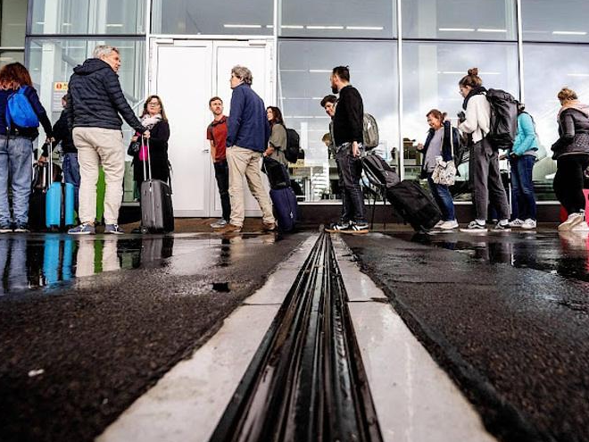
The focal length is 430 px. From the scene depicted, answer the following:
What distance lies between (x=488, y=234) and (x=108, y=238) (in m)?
4.07

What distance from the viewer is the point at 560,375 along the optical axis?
622 mm

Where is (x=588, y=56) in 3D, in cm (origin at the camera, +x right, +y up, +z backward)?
(676, 378, -950)

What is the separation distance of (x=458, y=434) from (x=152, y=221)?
4.90m

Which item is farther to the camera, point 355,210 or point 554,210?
point 554,210

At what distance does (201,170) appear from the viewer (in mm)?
8631

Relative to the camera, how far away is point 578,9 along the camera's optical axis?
418 inches

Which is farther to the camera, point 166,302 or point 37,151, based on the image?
point 37,151

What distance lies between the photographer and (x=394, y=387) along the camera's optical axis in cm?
58

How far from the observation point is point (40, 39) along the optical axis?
889 centimetres

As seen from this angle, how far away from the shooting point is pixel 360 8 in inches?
409

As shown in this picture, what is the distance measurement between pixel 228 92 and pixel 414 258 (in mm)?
7287

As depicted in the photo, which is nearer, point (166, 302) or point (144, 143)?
point (166, 302)

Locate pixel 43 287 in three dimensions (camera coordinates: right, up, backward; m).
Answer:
(-0.84, -0.22, -1.48)

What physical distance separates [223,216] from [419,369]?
6.28 m

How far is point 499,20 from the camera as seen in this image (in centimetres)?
1016

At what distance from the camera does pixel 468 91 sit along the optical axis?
523cm

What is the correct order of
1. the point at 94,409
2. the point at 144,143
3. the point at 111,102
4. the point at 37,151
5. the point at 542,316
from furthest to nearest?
the point at 37,151 → the point at 144,143 → the point at 111,102 → the point at 542,316 → the point at 94,409

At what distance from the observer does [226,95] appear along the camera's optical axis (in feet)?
28.8

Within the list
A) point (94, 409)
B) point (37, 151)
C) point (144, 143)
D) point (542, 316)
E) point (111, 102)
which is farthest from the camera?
point (37, 151)

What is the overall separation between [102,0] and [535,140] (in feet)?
29.4

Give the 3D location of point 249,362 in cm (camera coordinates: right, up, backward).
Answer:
(-7, -22, -67)

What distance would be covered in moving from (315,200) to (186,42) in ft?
13.8
